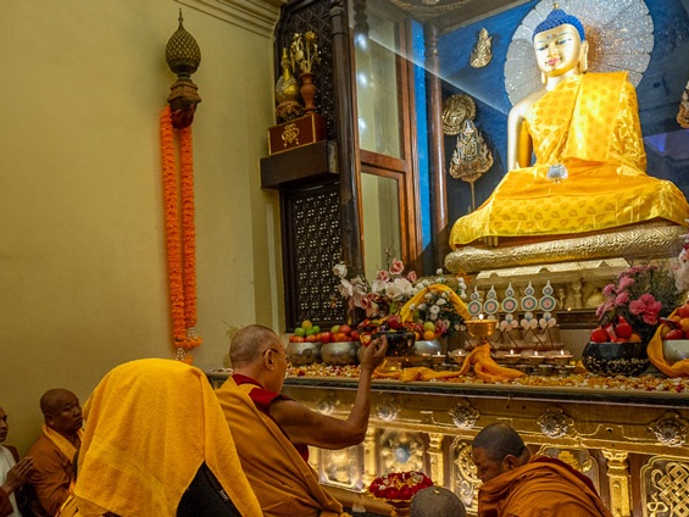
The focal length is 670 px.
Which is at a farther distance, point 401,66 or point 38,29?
point 401,66

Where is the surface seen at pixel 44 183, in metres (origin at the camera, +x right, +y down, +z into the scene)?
(-2.29, -0.57, 5.07)

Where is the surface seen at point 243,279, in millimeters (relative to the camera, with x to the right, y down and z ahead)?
(-995, 209, 6574)

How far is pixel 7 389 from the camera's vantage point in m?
4.68

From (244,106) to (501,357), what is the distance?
12.1ft

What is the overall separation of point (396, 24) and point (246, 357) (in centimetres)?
544

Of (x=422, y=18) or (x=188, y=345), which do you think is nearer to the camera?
(x=188, y=345)

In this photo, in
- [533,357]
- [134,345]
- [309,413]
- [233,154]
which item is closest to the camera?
[309,413]

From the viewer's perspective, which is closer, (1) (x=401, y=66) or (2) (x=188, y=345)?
(2) (x=188, y=345)

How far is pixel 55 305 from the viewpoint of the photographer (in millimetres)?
5029

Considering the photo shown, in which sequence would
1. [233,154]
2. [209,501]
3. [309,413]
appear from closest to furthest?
1. [209,501]
2. [309,413]
3. [233,154]

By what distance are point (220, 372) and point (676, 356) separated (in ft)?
11.5

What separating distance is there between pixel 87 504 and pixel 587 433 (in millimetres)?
2658

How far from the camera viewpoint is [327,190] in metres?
6.57

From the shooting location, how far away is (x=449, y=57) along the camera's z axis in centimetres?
741

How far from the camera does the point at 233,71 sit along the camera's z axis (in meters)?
6.71

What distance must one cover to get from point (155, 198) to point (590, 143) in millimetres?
4111

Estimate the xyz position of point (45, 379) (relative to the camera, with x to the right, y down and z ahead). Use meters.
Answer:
(-2.21, 0.90, 4.92)

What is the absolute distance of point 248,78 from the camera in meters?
6.86

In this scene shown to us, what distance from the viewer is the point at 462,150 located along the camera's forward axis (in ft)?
24.1

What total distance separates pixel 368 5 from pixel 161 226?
3073 millimetres

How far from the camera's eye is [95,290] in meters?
5.34

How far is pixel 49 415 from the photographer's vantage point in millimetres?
4301
